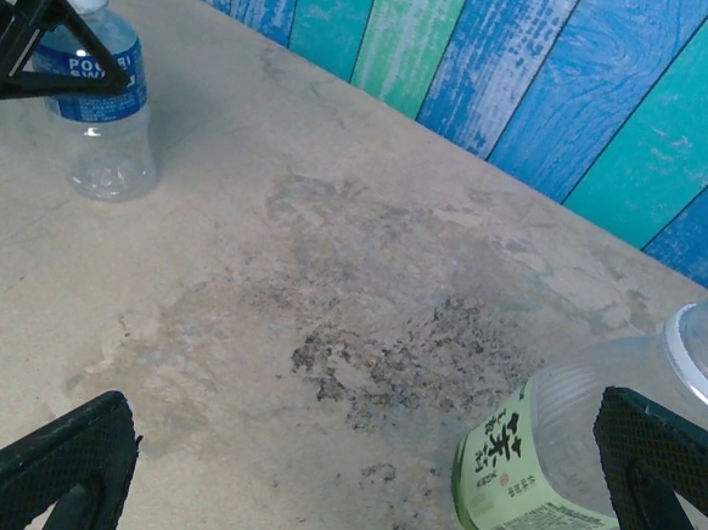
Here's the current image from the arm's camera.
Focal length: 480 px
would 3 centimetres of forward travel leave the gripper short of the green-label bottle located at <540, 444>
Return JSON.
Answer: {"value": true}
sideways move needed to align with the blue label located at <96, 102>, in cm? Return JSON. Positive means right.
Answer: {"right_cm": -17.1}
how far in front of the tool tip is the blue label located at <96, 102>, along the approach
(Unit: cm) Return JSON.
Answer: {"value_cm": 23.8}
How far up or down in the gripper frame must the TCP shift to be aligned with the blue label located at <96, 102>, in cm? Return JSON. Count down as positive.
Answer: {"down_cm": -1.8}
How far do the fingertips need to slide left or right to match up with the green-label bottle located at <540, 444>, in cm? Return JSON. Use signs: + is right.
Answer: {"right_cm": 7.0}
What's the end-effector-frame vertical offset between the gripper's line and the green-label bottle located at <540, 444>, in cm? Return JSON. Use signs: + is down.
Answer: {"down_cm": 8.2}
